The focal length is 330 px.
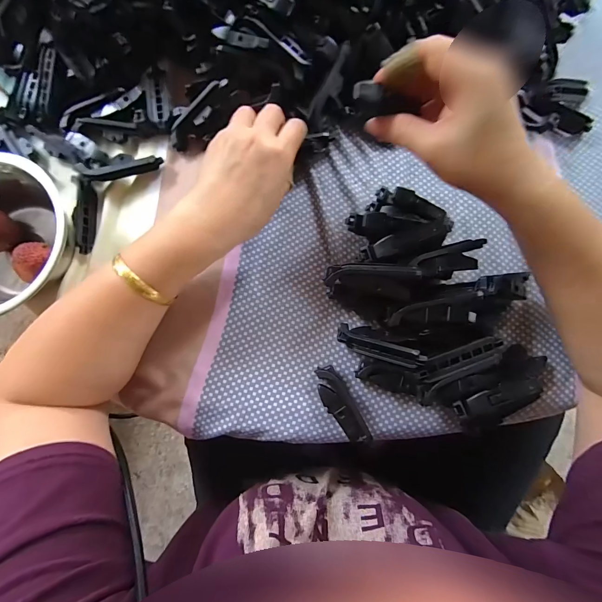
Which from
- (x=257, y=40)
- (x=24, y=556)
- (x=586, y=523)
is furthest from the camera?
(x=257, y=40)

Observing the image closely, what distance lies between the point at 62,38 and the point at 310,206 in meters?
0.258

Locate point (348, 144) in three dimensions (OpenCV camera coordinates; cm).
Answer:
(4.6, -15.2, 31.9)

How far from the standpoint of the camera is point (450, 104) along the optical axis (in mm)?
204

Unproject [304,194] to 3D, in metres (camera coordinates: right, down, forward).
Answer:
(0.003, -0.102, 0.313)

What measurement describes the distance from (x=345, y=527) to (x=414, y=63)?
34.7cm

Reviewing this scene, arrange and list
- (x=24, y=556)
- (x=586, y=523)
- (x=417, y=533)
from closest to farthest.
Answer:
(x=24, y=556)
(x=586, y=523)
(x=417, y=533)

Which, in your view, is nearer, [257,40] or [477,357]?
[477,357]

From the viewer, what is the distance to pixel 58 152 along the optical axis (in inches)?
12.49

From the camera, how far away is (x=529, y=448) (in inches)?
17.36

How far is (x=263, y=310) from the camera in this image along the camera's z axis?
0.293 metres

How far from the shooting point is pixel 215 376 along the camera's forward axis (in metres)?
0.283

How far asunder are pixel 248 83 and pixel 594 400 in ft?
1.267

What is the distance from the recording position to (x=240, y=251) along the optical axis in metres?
0.301

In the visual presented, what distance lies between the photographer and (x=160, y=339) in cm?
28.8

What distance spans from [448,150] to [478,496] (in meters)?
0.529

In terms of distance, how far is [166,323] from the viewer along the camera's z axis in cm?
29.0

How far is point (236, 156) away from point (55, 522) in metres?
0.257

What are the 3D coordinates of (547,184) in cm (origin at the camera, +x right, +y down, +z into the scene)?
(15.2, -7.2, 20.2)

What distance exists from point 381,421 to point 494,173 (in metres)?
0.204

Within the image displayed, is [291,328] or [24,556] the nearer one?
[24,556]

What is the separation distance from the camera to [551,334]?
284mm

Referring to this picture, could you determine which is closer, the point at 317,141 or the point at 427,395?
the point at 427,395
